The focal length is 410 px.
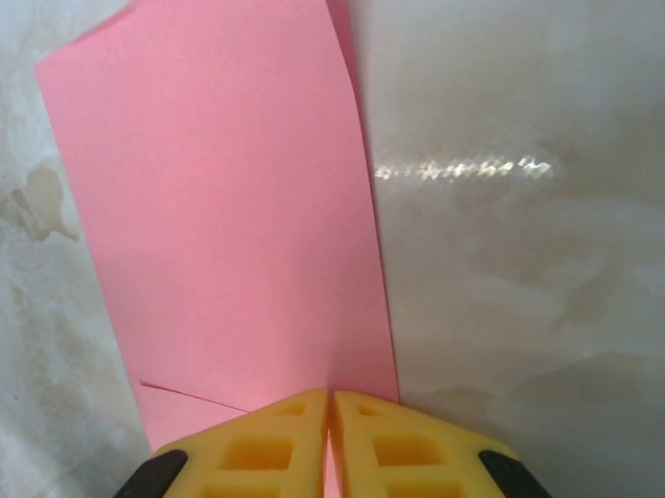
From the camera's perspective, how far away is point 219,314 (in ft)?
0.347

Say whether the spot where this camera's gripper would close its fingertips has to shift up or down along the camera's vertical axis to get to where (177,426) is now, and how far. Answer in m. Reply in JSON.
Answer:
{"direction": "down", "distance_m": 0.021}

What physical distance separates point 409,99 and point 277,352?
63 mm

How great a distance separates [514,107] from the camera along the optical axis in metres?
0.060

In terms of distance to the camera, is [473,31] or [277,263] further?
[277,263]

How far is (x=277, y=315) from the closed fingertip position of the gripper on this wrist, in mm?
25

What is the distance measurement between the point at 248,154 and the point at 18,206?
0.124 m

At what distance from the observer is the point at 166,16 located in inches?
3.57

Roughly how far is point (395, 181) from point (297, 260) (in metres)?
0.028

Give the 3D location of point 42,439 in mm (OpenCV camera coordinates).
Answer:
(-146, 93, 203)

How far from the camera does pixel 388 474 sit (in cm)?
5.8

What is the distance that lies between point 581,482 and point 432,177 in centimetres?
5.7

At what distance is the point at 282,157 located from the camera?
0.083 m

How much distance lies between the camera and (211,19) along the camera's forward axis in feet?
0.276

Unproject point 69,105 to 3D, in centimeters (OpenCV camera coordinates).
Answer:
(-7.9, -4.4, 12.0)

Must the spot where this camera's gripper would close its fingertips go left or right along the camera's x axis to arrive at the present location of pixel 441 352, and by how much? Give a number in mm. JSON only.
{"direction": "right", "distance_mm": 19}

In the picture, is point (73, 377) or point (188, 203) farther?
point (73, 377)

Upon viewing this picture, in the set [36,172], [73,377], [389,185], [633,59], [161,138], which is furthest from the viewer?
[73,377]

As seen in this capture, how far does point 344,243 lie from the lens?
0.263ft

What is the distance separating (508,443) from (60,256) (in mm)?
153

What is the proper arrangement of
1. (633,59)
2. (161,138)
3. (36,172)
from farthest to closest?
(36,172), (161,138), (633,59)

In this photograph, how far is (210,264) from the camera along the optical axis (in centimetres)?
10.3

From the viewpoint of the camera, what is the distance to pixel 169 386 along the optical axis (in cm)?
12.7

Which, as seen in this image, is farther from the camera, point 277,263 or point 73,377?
point 73,377

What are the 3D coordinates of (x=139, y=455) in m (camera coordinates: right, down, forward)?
(-0.072, 0.075, 0.150)

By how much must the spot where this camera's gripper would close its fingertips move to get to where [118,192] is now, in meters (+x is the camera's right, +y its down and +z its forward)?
(-0.062, -0.053, 0.024)
